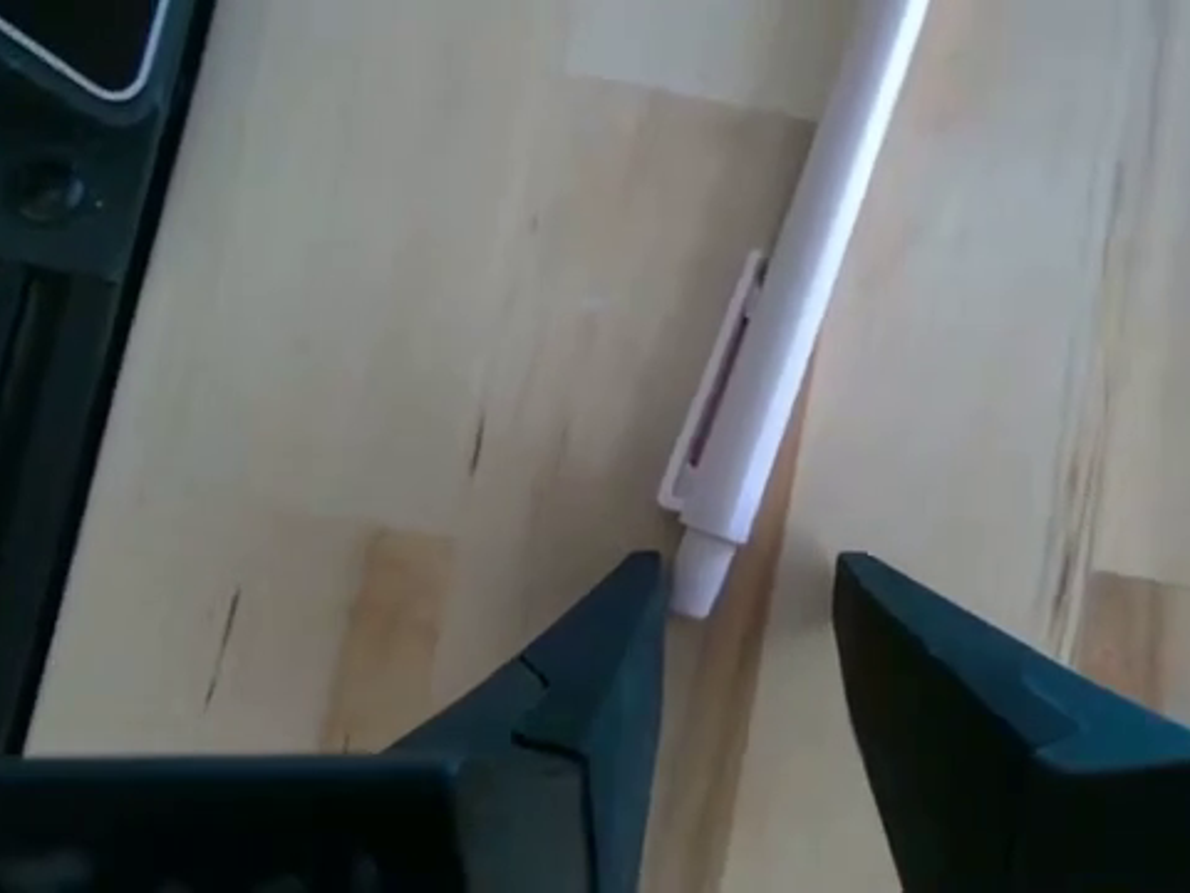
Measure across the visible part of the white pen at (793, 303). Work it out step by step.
Physical span ≈ 1.2 cm
Edge pixels: (741, 285), (825, 314)
Apparent span = √((825 - 741)² + (314 - 285)²) = 89 px
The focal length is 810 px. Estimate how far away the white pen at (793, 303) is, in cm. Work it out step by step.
Distance from the camera = focal length · physical span / apparent span = 810 · 1.2 / 89 = 10.9 cm
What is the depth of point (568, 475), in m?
0.11
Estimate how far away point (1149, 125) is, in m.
0.11
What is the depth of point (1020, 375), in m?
0.11
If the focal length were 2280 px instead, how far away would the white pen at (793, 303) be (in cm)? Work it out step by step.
Distance from the camera = focal length · physical span / apparent span = 2280 · 1.2 / 89 = 30.7 cm
